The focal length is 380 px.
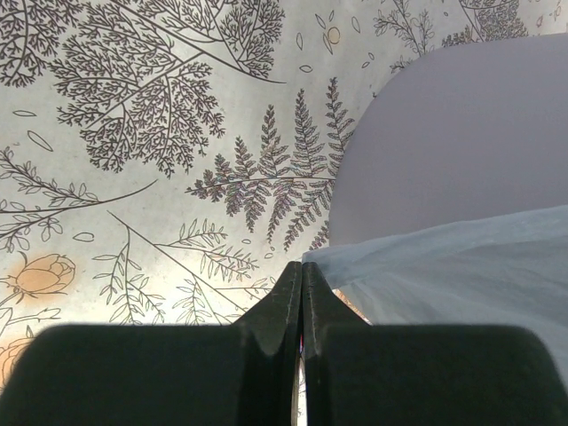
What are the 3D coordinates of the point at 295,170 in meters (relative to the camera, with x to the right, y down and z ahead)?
(0.006, -0.021, 0.194)

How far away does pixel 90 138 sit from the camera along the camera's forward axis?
0.144 m

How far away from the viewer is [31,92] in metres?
0.132

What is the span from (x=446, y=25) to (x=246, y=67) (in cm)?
12.9

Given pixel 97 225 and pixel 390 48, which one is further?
pixel 390 48

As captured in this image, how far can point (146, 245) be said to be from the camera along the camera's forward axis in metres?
0.168

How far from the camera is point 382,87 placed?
205 millimetres

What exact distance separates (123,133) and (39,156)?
0.095 ft

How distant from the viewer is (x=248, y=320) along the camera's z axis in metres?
0.088

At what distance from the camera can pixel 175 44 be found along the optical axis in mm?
148

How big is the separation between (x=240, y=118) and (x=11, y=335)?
125 mm

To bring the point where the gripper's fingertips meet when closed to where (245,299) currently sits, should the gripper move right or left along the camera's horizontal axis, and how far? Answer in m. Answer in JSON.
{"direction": "left", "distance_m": 0.028}

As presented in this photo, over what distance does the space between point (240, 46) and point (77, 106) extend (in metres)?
0.067

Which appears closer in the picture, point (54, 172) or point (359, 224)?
point (54, 172)

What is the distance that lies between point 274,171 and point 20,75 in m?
0.103

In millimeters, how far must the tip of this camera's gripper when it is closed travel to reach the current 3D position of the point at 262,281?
63

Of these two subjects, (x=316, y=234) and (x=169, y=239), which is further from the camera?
(x=316, y=234)

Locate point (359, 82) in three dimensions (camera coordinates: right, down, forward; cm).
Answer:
(4.0, -6.8, 19.6)

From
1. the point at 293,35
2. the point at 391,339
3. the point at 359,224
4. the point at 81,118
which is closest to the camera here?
the point at 391,339

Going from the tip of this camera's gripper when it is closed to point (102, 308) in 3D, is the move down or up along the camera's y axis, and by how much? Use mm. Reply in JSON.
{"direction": "down", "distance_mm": 20}

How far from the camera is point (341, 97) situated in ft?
0.635

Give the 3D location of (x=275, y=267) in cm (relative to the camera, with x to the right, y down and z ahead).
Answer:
(-0.4, 3.0, 20.7)

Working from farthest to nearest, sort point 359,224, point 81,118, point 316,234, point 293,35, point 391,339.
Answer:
point 316,234
point 359,224
point 293,35
point 81,118
point 391,339

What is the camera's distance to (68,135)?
14.1 cm

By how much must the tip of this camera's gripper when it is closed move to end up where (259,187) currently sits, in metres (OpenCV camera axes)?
(-0.020, -0.033, 0.038)

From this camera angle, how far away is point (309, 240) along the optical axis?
0.213 meters

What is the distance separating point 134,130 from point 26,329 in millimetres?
89
